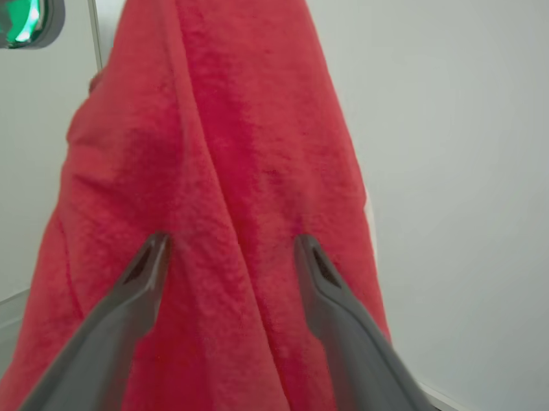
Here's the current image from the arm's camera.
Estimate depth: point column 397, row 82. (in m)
0.503 m

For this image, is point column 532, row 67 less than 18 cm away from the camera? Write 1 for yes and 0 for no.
0

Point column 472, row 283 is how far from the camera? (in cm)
51.6 cm

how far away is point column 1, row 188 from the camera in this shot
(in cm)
58.9 cm

